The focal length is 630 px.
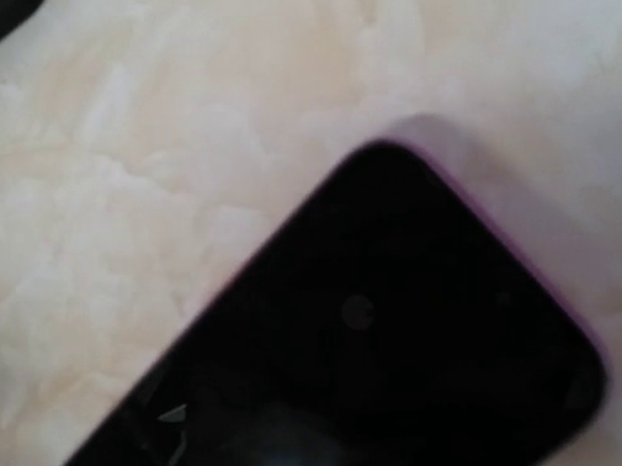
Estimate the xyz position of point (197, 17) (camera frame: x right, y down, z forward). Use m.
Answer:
(-0.029, -0.056, 0.158)

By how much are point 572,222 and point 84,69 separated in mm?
137

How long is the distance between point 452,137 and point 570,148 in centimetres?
2.4

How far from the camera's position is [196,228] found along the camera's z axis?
0.506 ft

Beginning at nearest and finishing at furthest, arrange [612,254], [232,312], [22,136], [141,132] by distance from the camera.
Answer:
[612,254], [232,312], [141,132], [22,136]

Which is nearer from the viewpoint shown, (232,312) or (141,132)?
(232,312)

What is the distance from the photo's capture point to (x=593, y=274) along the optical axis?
0.378 feet

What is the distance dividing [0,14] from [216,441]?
14.6 cm

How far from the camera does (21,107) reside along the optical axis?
185 mm

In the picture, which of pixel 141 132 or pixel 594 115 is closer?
pixel 594 115

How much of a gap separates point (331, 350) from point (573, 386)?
4.9 cm

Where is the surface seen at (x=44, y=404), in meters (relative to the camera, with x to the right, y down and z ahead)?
(-0.079, 0.051, 0.175)

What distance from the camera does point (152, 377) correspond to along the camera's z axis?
152 mm

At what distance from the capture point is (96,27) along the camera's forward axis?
0.567 feet

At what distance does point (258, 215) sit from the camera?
0.147m

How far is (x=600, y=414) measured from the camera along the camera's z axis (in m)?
0.113

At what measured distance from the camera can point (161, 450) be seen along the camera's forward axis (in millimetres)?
150

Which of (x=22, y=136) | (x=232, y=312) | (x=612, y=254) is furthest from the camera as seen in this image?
(x=22, y=136)

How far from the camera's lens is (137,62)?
165 mm

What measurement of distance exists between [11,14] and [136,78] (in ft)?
0.187

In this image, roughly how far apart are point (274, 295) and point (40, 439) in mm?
96

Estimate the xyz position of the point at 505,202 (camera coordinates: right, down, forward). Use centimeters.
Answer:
(3.9, -0.6, 12.3)

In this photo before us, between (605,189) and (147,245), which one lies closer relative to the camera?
(605,189)
